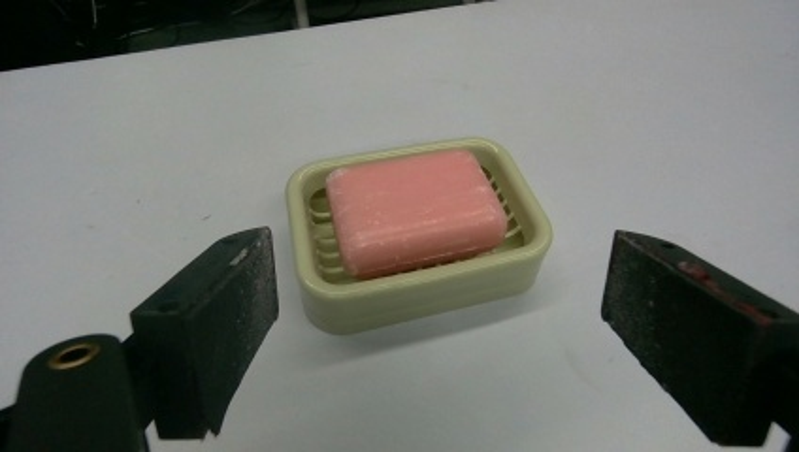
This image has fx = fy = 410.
From the image, estimate how long the pink soap bar really is. Answer in centimetres. Leave out the unit.
7.6
Please tell me the depth of the cream soap dish as seen from the camera. Answer in centimetres. Leave out the unit.
18.1
Any idea how far the white table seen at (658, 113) is from the cream soap dish seen at (421, 290)? Answer in centimetres. Leave out the unit.
25.2
